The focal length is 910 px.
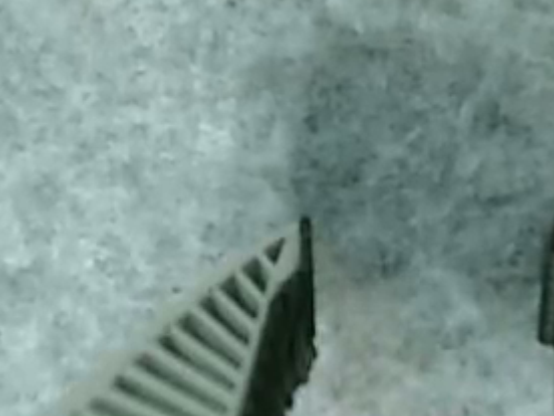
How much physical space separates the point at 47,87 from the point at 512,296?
0.064 meters

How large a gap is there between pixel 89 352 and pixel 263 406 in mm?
40

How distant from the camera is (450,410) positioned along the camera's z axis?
0.122 metres

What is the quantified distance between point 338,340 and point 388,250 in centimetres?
1.4

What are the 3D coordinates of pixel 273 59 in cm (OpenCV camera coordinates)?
(0.0, -1.8, 11.1)

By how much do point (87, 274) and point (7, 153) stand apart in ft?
0.061

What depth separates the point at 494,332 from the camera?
118mm

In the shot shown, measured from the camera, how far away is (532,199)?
0.111 meters

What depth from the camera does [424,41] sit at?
10.7 centimetres

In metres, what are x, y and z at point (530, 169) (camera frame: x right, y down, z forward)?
(0.031, -0.005, 0.110)

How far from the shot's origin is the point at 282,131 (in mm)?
114

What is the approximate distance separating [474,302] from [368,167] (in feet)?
0.074

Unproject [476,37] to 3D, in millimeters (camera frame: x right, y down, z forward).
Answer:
(24, -20, 106)

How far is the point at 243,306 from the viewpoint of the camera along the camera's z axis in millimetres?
106

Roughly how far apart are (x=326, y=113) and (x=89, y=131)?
0.030m

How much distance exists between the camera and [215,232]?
0.393 ft

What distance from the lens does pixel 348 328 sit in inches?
4.76

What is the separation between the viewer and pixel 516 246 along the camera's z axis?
0.114 m
